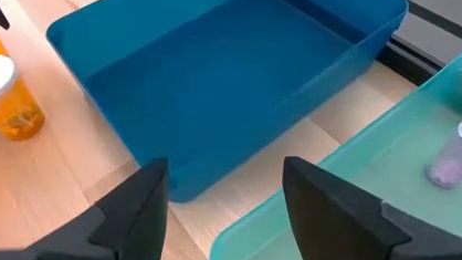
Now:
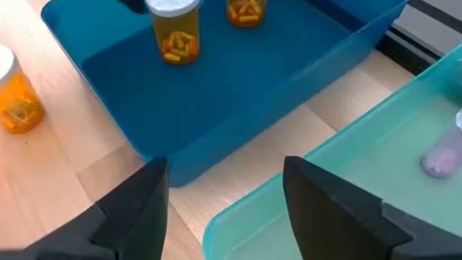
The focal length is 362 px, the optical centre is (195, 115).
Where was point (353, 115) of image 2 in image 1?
[357, 127]
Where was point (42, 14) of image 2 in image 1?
[47, 35]
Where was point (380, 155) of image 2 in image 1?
[385, 166]
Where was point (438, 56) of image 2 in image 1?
[439, 67]
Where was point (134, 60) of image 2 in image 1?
[138, 76]
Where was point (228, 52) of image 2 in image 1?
[230, 67]
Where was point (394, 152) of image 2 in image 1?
[398, 163]
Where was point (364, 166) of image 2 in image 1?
[369, 178]
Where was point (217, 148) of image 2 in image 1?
[221, 163]
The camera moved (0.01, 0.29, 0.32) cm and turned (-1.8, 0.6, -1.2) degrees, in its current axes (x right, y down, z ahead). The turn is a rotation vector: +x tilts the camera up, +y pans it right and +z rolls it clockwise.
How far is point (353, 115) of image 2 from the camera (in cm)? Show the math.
Match in image 1: (357, 127)
Lens distortion: small
Corrected for the turn = (357, 127) rotated by (1.8, -0.6, 1.2) degrees = (352, 119)
Parallax in y = 119 - 115 = 4 px, too small to triangulate
Estimated depth ≈ 30.0 cm
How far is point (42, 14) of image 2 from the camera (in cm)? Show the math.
Match in image 1: (47, 35)
Lens distortion: small
Corrected for the turn = (47, 35) rotated by (1.8, -0.6, 1.2) degrees = (43, 19)
Parallax in y = 19 - 14 = 5 px, too small to triangulate
Estimated depth ≈ 29.3 cm
